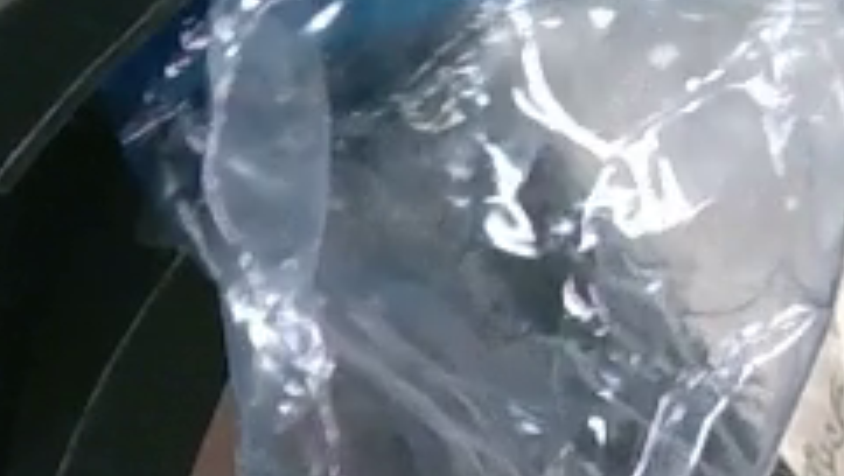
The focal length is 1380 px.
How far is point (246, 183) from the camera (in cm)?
11.9
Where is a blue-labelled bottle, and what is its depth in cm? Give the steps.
Location: (499, 141)
Edges: (199, 253), (840, 273)
Apparent size = sqrt((840 - 199)^2 + (273 - 253)^2) = 641 px
True size: about 5.7 cm
Distance = focal length * true size / apparent size = 1380 * 5.7 / 641 = 12.3 cm
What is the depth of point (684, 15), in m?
0.114
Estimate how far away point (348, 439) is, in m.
0.119
